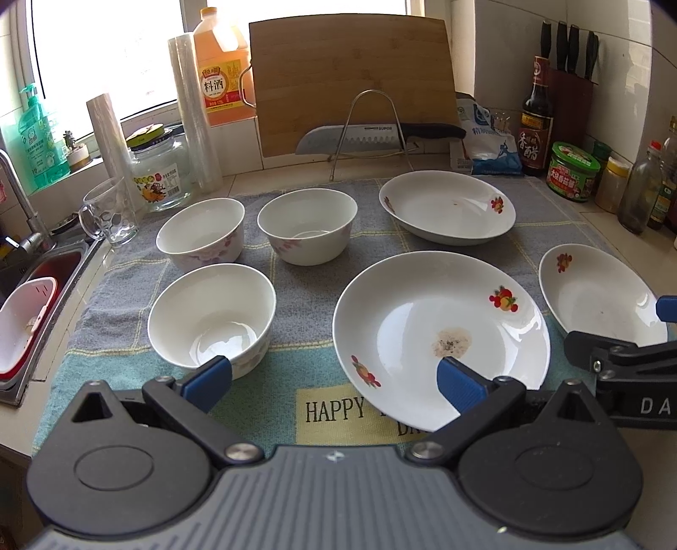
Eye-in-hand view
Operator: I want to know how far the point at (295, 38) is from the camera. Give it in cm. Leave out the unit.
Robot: 40
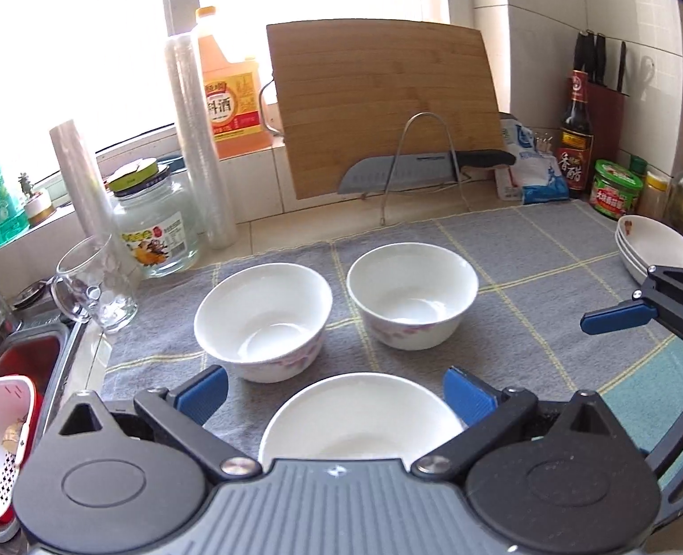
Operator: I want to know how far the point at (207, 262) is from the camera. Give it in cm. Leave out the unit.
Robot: 42
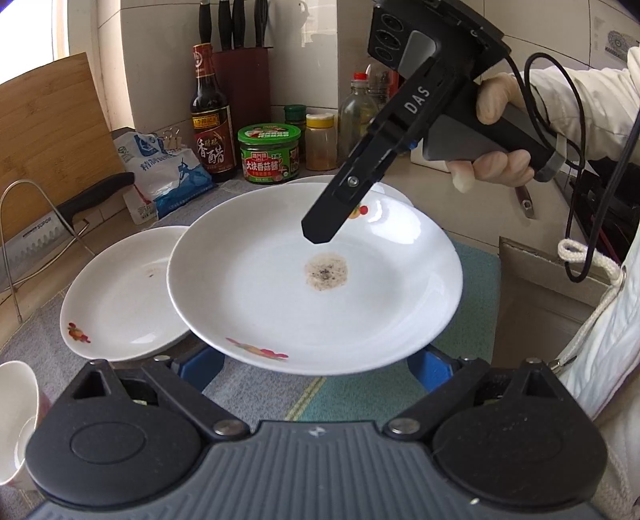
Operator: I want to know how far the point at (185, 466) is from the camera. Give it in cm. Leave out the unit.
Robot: 4
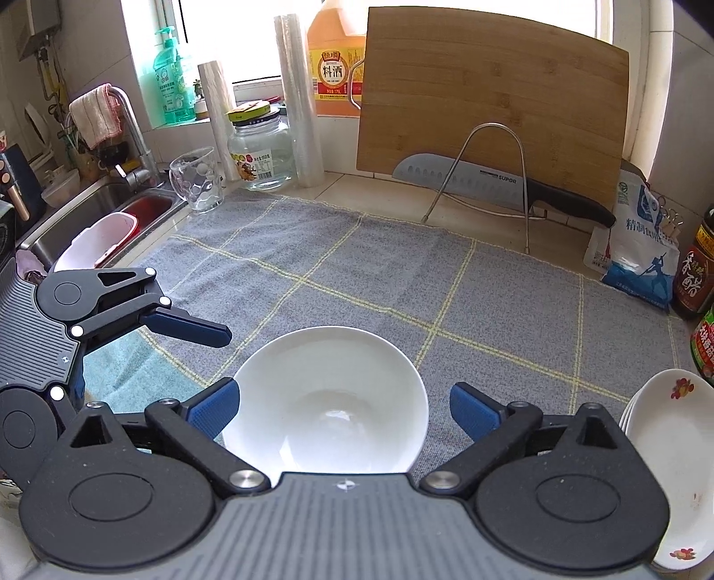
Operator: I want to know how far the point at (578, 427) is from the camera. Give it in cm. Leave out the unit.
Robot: 7
